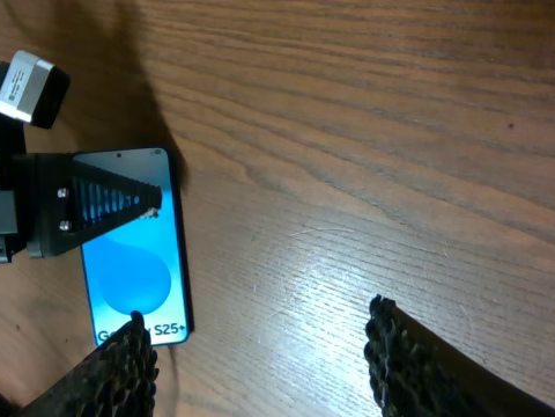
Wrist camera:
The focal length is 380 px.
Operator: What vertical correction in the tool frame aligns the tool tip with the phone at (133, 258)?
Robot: down 3.4in
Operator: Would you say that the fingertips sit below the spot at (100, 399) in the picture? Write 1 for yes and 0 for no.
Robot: 0
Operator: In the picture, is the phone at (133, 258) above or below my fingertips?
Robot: above
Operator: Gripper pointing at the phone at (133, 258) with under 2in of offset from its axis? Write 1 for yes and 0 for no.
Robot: 0
